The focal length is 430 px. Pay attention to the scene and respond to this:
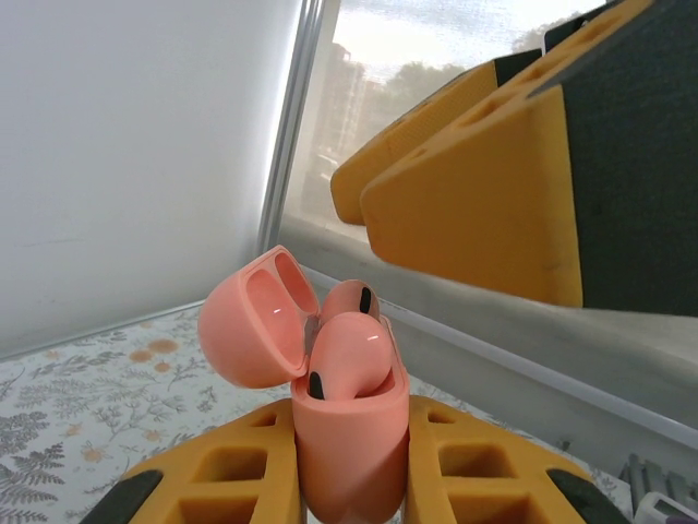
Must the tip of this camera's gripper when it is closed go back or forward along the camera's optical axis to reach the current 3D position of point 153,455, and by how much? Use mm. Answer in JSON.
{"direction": "forward", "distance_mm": 349}

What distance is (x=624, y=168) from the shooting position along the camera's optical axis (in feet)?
0.23

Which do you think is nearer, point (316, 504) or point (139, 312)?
point (316, 504)

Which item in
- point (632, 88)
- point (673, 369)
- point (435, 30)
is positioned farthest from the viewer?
point (435, 30)

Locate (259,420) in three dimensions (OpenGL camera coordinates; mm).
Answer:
(-16, -30, -81)

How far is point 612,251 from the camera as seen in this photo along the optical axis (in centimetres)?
7.2

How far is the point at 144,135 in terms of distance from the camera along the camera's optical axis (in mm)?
635

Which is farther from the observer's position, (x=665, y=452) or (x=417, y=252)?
(x=665, y=452)

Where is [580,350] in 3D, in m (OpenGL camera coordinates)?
(0.387, -0.145, -0.698)

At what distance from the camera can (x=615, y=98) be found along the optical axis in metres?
0.07

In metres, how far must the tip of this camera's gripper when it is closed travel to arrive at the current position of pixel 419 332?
0.76

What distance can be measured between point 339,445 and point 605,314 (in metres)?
0.73

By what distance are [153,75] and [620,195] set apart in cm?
67.9

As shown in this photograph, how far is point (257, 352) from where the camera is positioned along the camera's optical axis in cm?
7.0

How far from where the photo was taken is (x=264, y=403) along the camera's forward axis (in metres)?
0.56

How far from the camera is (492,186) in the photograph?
71mm

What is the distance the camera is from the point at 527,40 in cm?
66.3

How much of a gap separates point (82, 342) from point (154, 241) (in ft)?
0.65

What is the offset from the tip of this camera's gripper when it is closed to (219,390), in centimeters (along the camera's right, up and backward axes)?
(-16.7, -13.4, -47.2)

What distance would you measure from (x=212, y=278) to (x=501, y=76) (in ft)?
2.65

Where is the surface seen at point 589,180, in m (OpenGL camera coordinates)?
(0.039, 0.013, -0.068)

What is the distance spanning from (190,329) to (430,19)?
2.161 ft

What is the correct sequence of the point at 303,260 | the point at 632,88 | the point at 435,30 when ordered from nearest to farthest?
the point at 632,88, the point at 435,30, the point at 303,260

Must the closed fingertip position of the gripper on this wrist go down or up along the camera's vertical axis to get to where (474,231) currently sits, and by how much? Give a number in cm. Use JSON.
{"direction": "up", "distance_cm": 4.0}

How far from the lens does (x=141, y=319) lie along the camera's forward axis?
69.9 cm

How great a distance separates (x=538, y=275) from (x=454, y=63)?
74.6 cm

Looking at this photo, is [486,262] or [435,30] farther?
[435,30]
